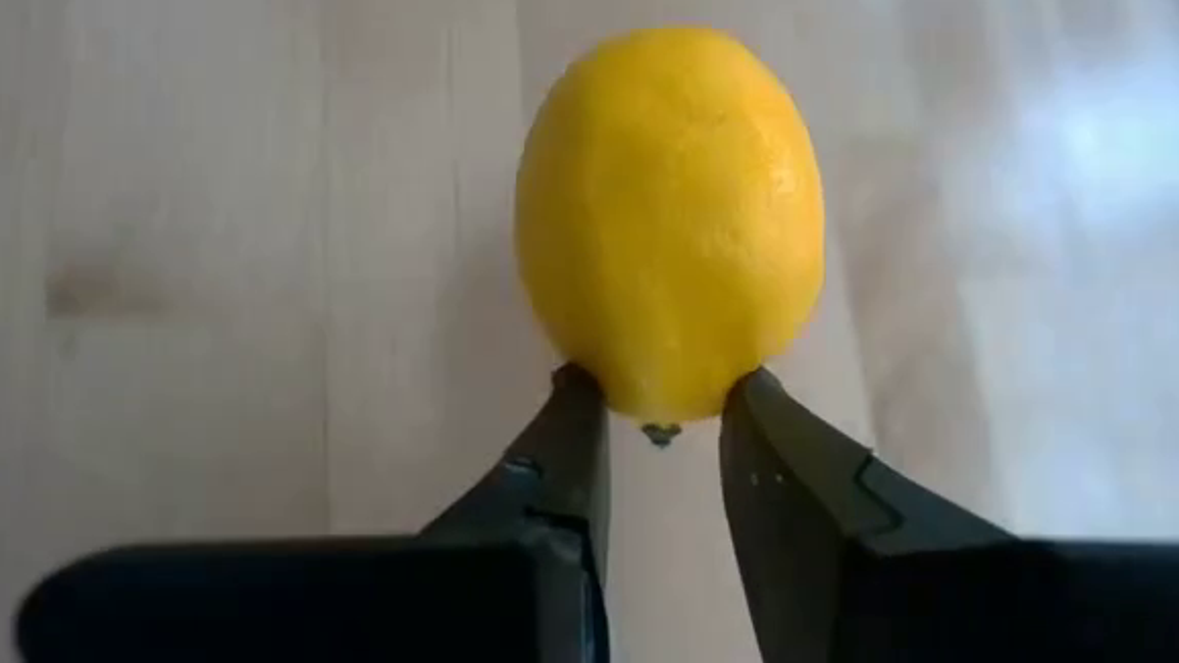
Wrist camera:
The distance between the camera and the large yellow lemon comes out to 4 in.
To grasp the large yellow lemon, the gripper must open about 2 in.
